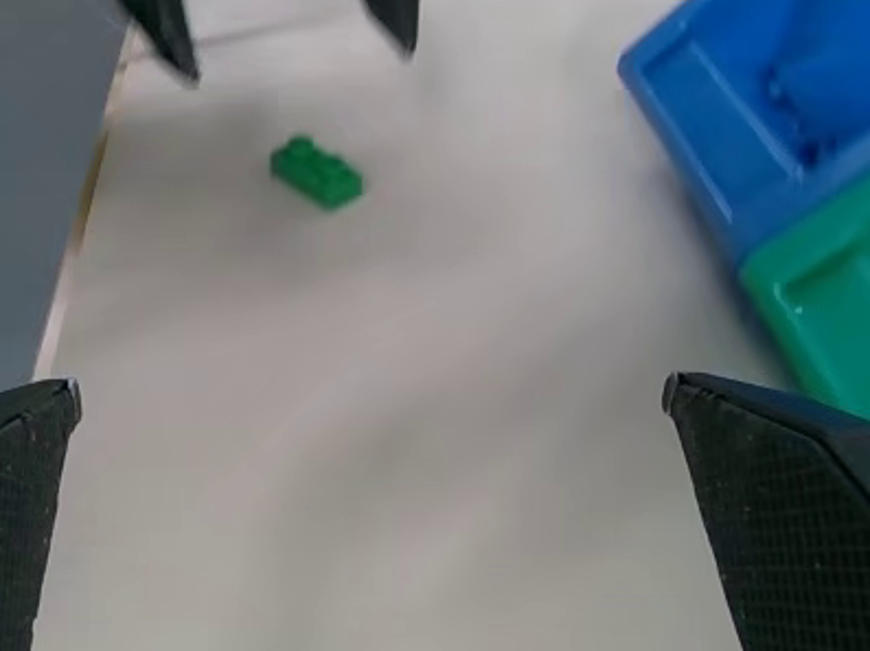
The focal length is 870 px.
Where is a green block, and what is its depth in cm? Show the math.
Position in the image: (301, 165)
Opposite edges: (278, 149), (356, 198)
Span in pixels = sqrt((356 - 278)**2 + (198 - 149)**2) = 92 px
Physical span ~ 3.1 cm
Depth = focal length * physical span / span in pixels = 870 * 3.1 / 92 = 29.3 cm
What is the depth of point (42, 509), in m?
0.090
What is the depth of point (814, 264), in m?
0.217
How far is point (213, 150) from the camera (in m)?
0.325
